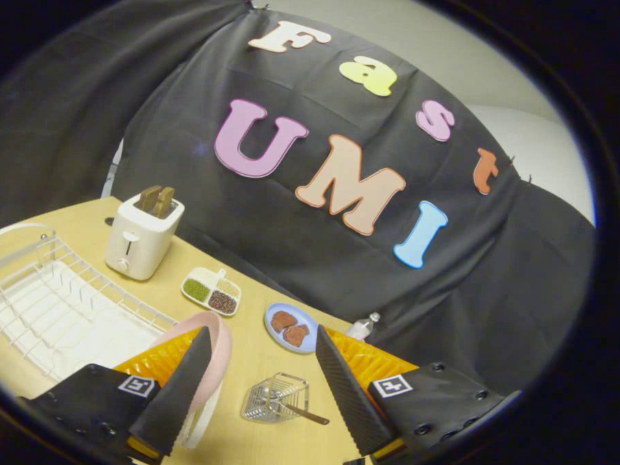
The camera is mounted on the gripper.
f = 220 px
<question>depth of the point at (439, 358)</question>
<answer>Around 75.6 cm</answer>
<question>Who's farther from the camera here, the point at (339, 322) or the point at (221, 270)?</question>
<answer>The point at (339, 322)</answer>
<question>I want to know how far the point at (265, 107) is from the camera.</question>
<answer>Around 71.9 cm</answer>
